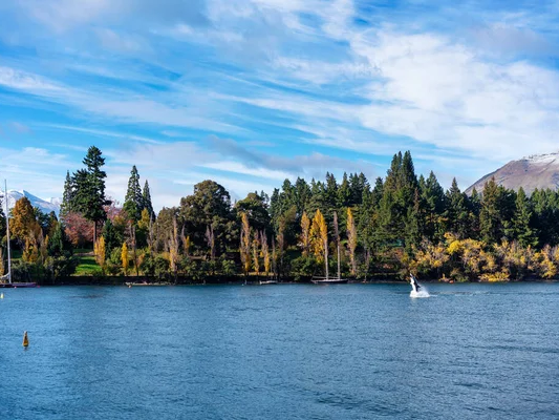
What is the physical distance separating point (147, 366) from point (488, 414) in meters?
22.9

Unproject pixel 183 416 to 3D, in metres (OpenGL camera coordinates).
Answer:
(-4.98, -10.64, -30.41)

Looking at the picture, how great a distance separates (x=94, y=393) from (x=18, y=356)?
46.7 ft

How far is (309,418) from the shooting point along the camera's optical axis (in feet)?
96.4

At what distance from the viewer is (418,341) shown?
165ft

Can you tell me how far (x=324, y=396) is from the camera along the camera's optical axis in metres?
33.2

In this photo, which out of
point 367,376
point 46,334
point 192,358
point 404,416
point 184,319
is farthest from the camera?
point 184,319

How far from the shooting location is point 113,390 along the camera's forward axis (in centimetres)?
3548

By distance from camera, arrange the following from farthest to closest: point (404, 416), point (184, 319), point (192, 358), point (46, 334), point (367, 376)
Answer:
point (184, 319) > point (46, 334) > point (192, 358) > point (367, 376) > point (404, 416)

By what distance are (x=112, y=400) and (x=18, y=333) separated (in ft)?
92.8

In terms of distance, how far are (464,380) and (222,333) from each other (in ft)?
84.7

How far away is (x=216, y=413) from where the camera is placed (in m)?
30.8

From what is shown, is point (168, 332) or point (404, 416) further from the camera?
point (168, 332)

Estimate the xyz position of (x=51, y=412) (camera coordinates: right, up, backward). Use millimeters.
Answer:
(-12117, -10757, -31338)

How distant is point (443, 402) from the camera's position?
104 feet

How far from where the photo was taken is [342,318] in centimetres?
6624

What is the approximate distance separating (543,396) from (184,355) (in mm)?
25342

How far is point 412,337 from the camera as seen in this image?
52.3 m

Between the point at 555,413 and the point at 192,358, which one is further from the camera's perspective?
the point at 192,358

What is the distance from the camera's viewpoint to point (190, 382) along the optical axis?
36.9m

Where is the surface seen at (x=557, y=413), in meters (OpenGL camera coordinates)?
(13.93, -10.18, -29.72)

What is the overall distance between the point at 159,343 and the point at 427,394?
83.1ft

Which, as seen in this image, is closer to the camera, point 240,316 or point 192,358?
point 192,358
